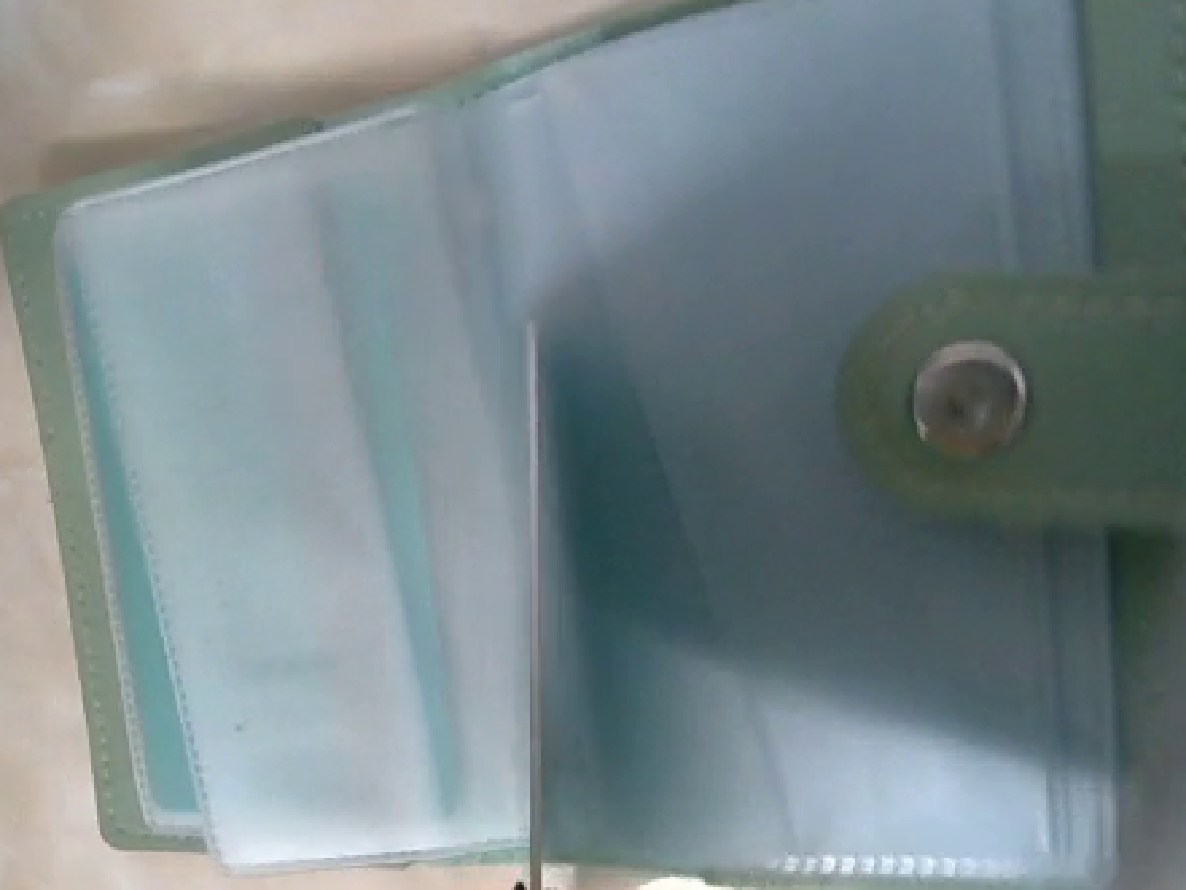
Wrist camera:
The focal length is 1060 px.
How about the small shiny metal snap, does it exceed 2.5 cm across?
Nope.
How far does the camera sit from the small shiny metal snap? Measure in centimetres.
11.3 cm.
